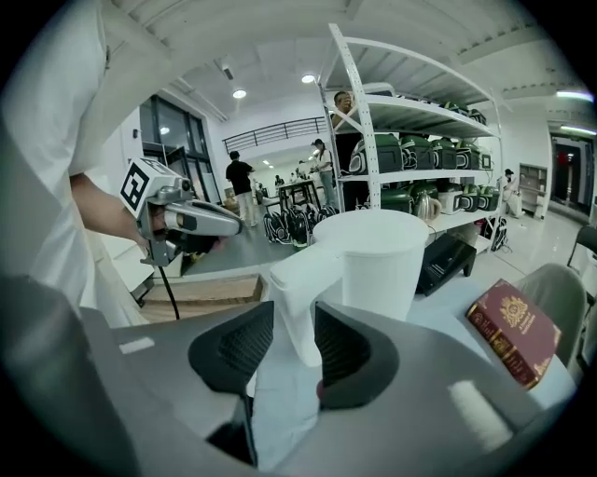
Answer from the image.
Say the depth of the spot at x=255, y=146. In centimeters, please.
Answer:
593.6cm.
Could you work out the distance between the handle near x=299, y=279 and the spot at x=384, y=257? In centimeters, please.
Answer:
7.1cm.
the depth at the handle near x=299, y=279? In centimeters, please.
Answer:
9.8cm.
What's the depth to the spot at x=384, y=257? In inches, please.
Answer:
4.1in.
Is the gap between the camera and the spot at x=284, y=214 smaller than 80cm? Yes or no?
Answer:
No.
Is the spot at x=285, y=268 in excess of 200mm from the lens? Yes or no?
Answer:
No.
